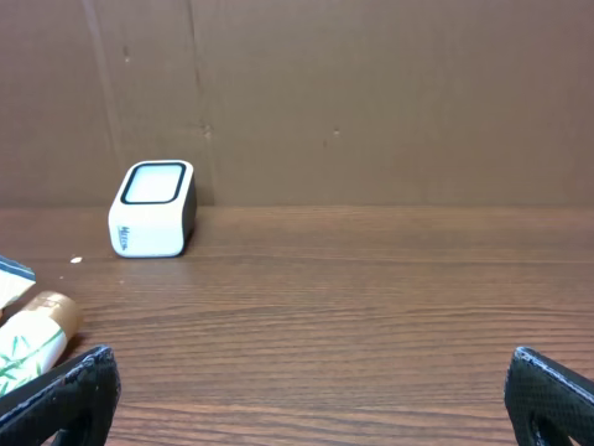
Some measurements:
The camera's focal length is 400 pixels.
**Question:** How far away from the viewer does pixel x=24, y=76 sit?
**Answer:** 23.3 inches

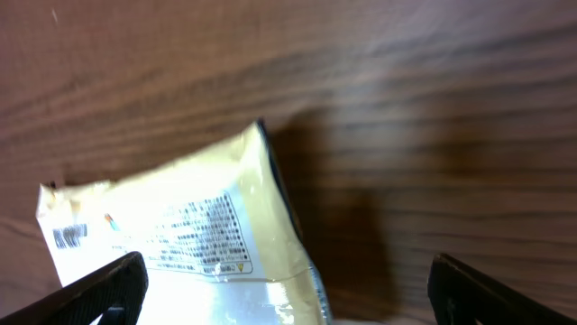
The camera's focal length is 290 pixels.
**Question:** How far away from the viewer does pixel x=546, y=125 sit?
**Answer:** 4.2 inches

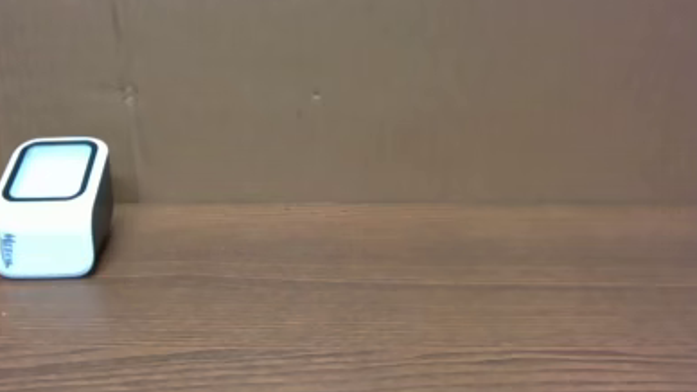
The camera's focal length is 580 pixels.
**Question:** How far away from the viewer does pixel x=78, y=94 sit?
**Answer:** 23.0 inches

